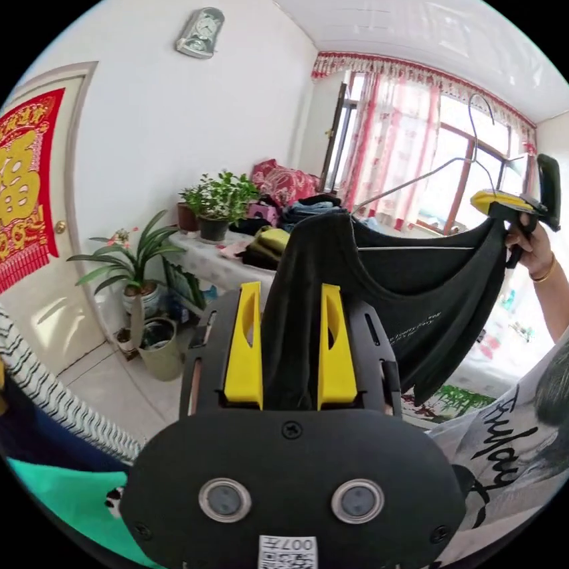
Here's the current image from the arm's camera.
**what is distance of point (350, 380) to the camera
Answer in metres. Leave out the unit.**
0.064

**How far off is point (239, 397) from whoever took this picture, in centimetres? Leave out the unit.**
6.1

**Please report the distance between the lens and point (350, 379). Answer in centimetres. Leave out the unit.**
6.5

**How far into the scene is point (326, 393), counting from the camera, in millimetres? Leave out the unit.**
61

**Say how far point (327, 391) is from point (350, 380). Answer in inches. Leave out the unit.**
0.4

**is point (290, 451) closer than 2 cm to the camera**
No

